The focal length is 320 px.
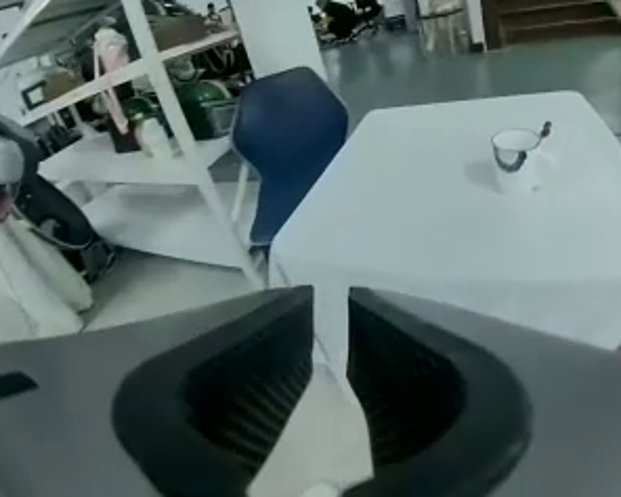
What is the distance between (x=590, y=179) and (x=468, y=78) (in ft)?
6.696

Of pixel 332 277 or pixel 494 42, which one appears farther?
pixel 494 42

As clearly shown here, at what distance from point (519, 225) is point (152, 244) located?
69.72 inches

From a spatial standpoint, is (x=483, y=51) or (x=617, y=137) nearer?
(x=617, y=137)

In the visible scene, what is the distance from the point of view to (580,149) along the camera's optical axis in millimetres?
475

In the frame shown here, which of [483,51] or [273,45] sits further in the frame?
[483,51]

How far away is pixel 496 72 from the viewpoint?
187.0 cm

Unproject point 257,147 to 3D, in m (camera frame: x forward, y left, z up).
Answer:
(1.189, 0.215, 0.382)

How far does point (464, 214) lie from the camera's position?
1.611 feet

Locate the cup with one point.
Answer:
(515, 154)

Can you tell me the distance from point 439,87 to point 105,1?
2.315m

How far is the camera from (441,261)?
1.470 ft

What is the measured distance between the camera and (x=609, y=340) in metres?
0.393

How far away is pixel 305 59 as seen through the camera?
3.997 feet

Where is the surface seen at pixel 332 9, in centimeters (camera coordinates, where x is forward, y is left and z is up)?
(478.7, -35.3, 442.5)

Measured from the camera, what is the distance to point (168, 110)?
3.090ft

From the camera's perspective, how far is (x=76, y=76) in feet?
4.404

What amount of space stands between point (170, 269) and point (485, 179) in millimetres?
1700
